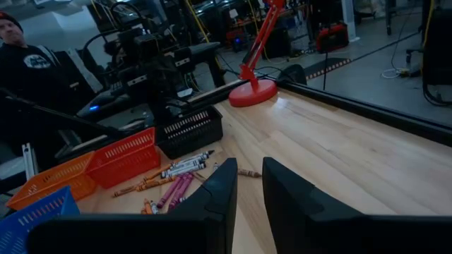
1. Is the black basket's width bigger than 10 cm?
Yes
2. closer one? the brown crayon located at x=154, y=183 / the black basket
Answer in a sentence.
When the brown crayon located at x=154, y=183 and the black basket are compared by distance to the camera, the closer is the brown crayon.
